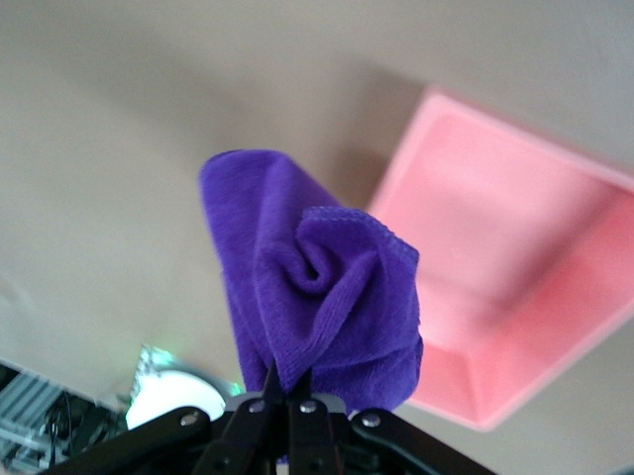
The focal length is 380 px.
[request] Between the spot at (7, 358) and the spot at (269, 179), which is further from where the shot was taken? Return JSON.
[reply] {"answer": "spot at (7, 358)"}
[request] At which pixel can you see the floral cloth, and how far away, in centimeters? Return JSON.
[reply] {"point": null, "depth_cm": null}
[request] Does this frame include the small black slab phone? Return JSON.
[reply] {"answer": false}
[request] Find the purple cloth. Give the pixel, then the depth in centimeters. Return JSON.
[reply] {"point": [312, 278], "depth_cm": 15}
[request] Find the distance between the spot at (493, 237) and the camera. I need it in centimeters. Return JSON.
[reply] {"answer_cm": 42}
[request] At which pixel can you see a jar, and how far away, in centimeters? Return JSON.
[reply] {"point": null, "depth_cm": null}
